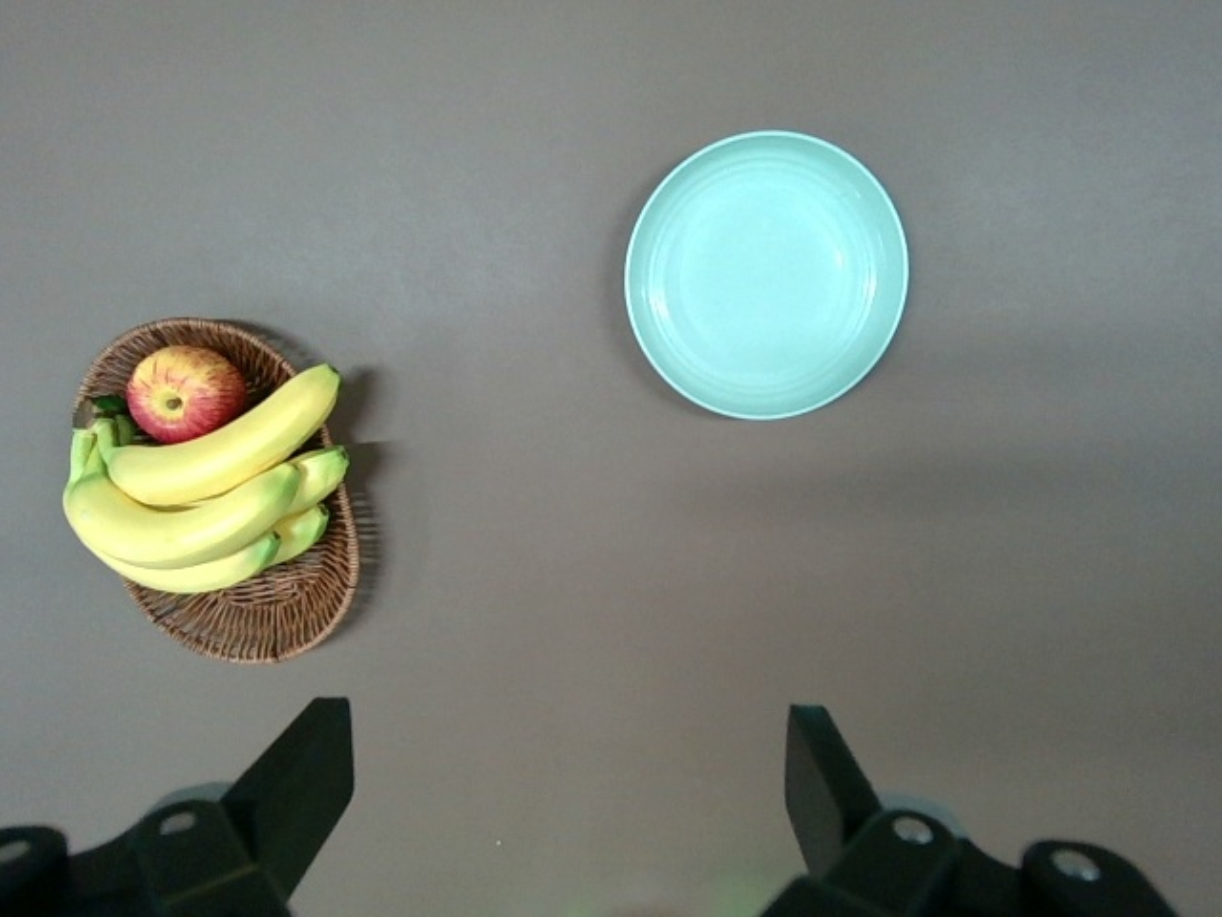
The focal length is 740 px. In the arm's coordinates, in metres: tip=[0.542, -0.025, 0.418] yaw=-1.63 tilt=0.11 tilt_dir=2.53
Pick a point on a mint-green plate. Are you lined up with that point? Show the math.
Mint-green plate: pixel (766, 276)
Spot straight below the gripper: (633, 450)
Offset right in the image: about 0.100 m
Offset up in the image: about 0.129 m
Image right, in the arm's axes = (cos(yaw), sin(yaw)) = (cos(-1.63), sin(-1.63)) = (-0.059, -0.998)
Image up, in the arm's axes = (-sin(yaw), cos(yaw)) = (0.998, -0.059)
Move = offset right * image right + offset up * image up = 0.100 * (-0.059, -0.998) + 0.129 * (0.998, -0.059) = (0.123, -0.107) m
Target = tip + move = (0.542, -0.025) + (0.123, -0.107) = (0.665, -0.132) m
Distance to move = sqrt(0.123^2 + (-0.107)^2) = 0.163 m
Lined up (within 0.02 m)? 0.163 >= 0.02, so no
